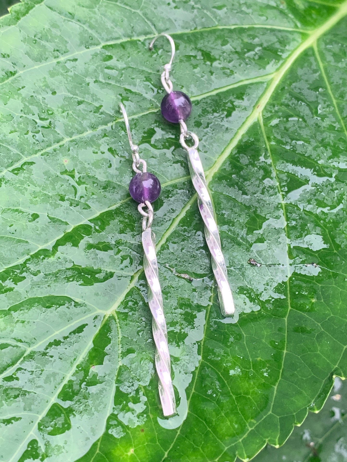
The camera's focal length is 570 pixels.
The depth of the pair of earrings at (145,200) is 11.7 cm.
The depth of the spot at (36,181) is 11.8 cm.
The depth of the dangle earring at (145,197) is 11.6 cm.
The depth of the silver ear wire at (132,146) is 12.1 cm.
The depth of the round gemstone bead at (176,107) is 12.1 cm.
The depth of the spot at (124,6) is 12.6 cm.
